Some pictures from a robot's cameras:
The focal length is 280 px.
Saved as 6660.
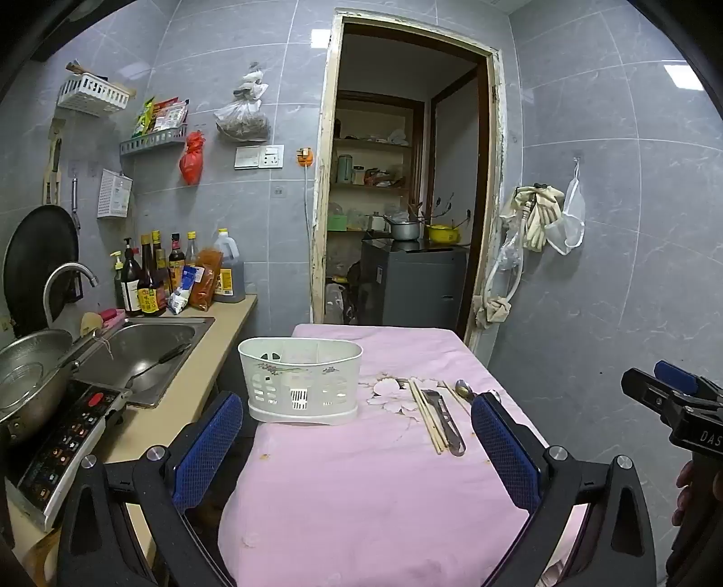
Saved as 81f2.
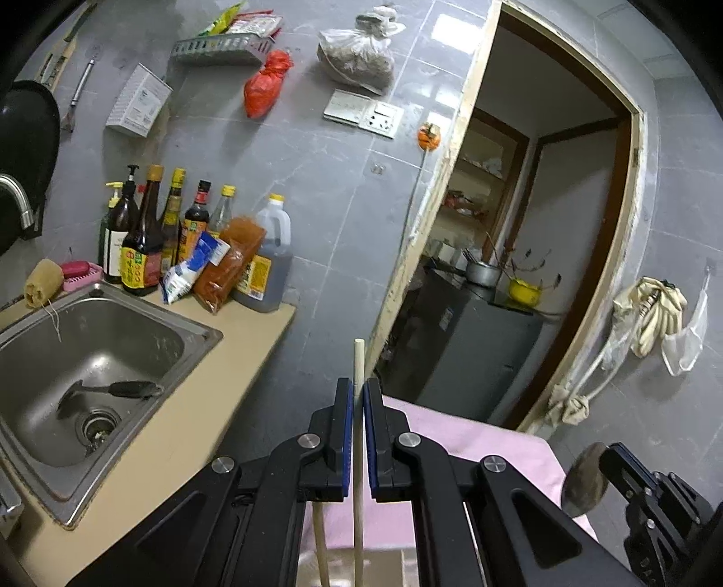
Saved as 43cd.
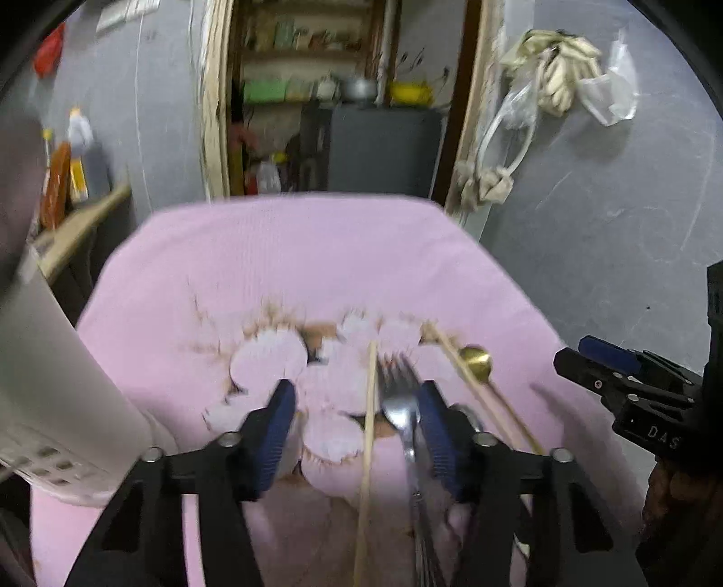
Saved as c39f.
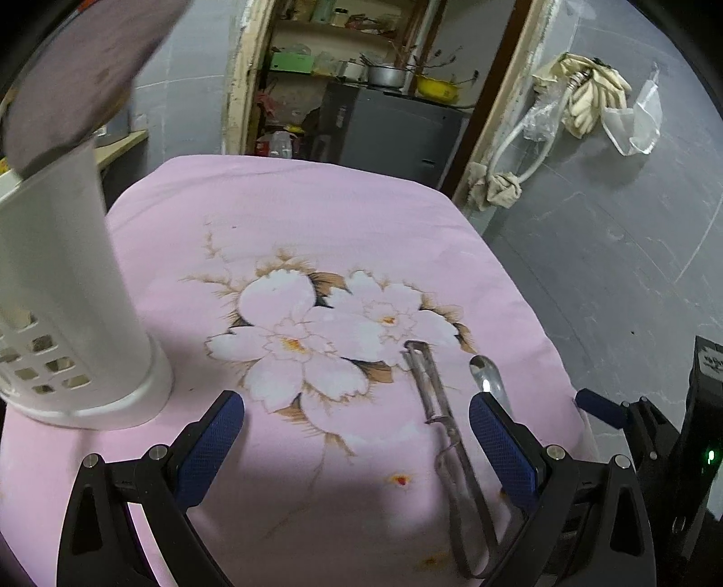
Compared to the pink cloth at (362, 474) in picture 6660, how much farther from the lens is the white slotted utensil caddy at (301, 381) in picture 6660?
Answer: 0.052 meters
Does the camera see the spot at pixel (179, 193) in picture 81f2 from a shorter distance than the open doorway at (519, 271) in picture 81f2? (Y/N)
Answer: Y
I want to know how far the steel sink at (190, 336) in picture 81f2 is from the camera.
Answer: 0.405 meters
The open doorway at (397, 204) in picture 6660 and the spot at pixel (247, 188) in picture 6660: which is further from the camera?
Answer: The open doorway at (397, 204) in picture 6660
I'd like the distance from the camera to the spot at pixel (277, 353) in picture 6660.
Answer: 0.435 meters
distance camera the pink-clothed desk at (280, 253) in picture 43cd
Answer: 0.257 meters
